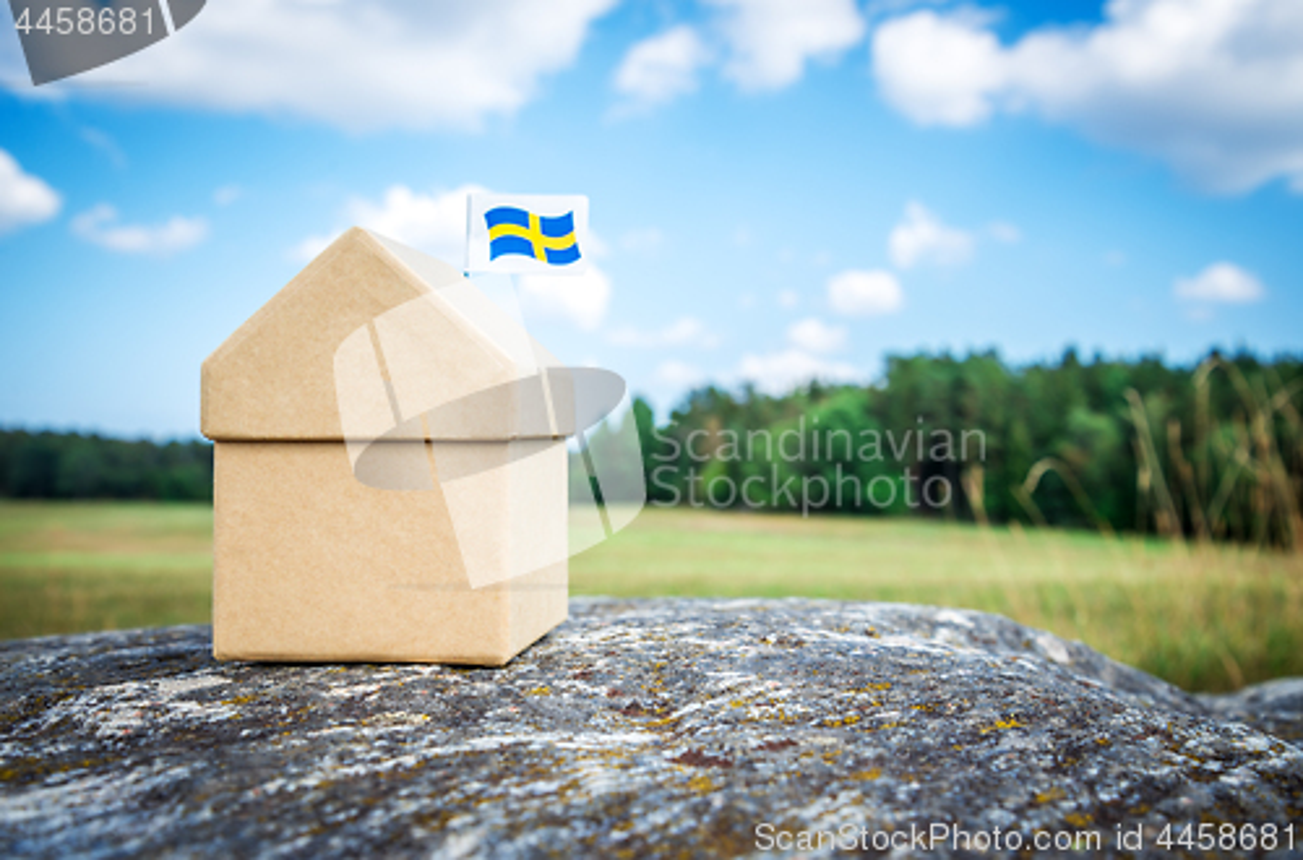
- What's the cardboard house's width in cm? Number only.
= 7.6
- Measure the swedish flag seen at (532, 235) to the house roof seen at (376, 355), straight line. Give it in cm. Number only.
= 6.7
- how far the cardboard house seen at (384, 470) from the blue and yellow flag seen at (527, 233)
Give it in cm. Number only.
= 8.2
